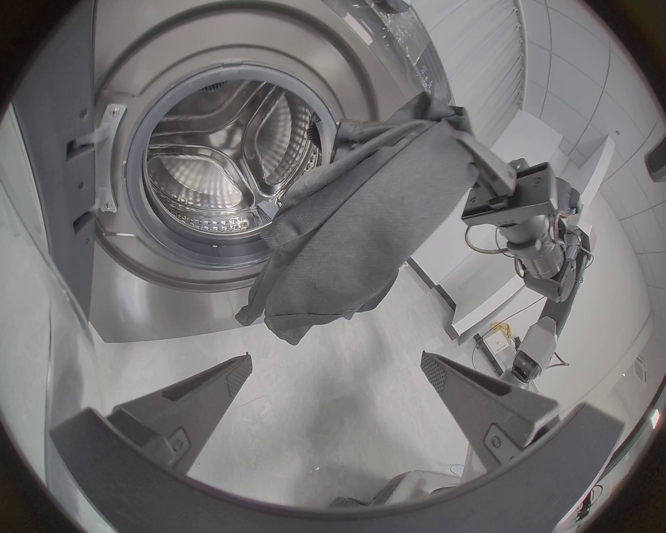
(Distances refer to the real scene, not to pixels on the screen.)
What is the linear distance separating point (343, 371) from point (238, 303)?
1.594 feet

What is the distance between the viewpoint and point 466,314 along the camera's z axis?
1477mm

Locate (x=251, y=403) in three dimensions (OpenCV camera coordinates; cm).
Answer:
(-22.2, 37.6, 39.2)

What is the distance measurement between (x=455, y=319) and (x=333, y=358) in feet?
5.302

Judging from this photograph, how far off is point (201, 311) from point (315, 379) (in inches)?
16.79

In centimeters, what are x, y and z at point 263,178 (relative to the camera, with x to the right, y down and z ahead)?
(-22.1, -27.9, 51.8)

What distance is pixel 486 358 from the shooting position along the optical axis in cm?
179.3

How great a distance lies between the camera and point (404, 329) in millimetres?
1138

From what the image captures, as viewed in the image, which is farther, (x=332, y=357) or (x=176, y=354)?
(x=332, y=357)

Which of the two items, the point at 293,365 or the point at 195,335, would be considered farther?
the point at 293,365

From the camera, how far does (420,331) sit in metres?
1.253

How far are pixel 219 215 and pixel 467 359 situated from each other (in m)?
2.281

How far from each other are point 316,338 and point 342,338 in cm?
13.8

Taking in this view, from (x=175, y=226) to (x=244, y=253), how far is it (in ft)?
0.452

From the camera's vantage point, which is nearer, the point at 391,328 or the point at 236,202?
the point at 236,202

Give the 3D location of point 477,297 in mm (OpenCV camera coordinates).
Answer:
(1601, 346, 1651)

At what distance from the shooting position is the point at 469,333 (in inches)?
57.19

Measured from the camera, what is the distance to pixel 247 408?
14.76 inches

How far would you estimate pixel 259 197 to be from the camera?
557 mm

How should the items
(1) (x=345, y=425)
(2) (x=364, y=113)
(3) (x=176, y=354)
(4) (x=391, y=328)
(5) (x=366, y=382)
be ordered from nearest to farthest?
(2) (x=364, y=113) → (3) (x=176, y=354) → (1) (x=345, y=425) → (5) (x=366, y=382) → (4) (x=391, y=328)

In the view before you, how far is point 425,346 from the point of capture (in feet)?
3.754

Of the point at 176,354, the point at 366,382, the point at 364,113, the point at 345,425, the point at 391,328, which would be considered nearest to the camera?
the point at 364,113

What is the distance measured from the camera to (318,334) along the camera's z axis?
2.334ft
